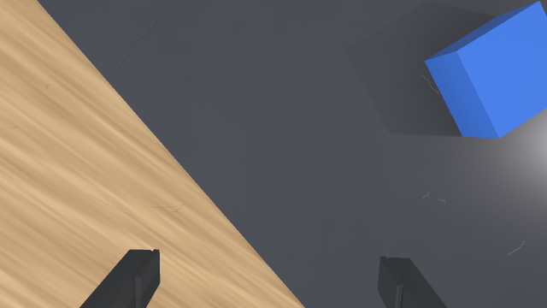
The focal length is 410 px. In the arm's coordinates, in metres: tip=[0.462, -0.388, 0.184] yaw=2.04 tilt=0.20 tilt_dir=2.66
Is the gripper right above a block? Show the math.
Block: at (495, 72)
Where the gripper would land: (246, 215)
Gap right in the image ~ 0.127 m
Gap up in the image ~ 0.083 m
Image right, in the arm's axes = (cos(yaw), sin(yaw)) = (cos(2.04), sin(2.04)) = (-0.452, 0.892)
Image up, in the arm's axes = (-sin(yaw), cos(yaw)) = (-0.892, -0.452)
Move = gap right * image right + gap up * image up = 0.127 * (-0.452, 0.892) + 0.083 * (-0.892, -0.452) = (-0.131, 0.076) m
Target = tip + move = (0.462, -0.388) + (-0.131, 0.076) = (0.331, -0.312) m
Distance to move = sqrt((-0.131)**2 + 0.076**2) = 0.151 m
Lined up (within 0.02 m)? 0.151 >= 0.02, so no
